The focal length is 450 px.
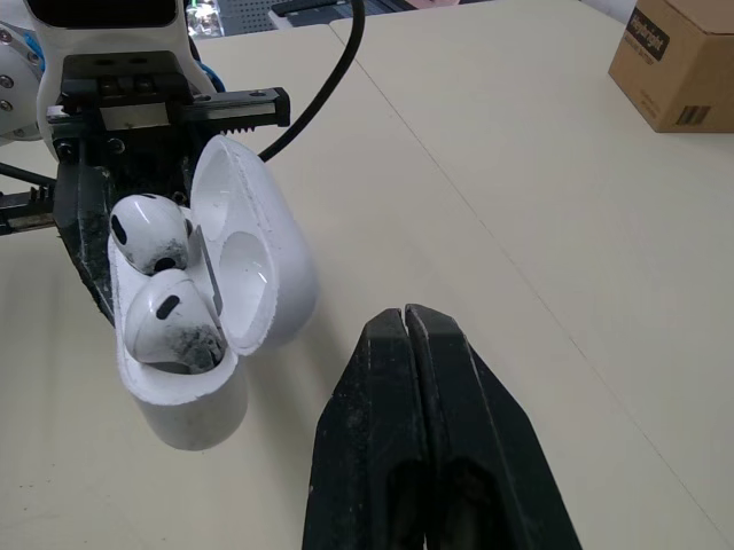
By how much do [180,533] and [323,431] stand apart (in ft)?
0.598

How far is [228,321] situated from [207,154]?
5.0 cm

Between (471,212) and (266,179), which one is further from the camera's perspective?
(471,212)

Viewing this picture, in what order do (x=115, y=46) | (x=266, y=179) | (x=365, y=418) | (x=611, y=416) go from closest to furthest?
1. (x=365, y=418)
2. (x=266, y=179)
3. (x=115, y=46)
4. (x=611, y=416)

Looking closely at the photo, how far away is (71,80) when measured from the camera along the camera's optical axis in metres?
0.141

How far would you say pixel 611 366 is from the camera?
0.906 feet

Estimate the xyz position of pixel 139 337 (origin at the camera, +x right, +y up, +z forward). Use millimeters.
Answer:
(-41, -11, 80)

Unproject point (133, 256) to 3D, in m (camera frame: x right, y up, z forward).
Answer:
(-0.051, 0.004, 0.097)

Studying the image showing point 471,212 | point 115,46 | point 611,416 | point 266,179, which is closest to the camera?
point 266,179

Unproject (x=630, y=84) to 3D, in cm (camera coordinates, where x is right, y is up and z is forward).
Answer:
(30.1, 22.2, 51.1)

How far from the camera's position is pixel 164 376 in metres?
0.081

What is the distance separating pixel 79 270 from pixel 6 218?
88 millimetres

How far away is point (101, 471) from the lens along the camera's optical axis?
216 mm

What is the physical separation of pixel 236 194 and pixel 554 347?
0.825ft

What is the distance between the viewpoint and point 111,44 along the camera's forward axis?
0.481 feet

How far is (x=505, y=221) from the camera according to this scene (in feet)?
1.207

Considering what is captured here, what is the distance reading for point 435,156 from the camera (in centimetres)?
42.7

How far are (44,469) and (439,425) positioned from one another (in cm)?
24.1

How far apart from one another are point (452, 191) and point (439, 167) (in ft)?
0.123

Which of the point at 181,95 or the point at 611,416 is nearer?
the point at 181,95

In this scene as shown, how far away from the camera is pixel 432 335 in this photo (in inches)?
2.99

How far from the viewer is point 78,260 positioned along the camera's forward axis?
0.113m
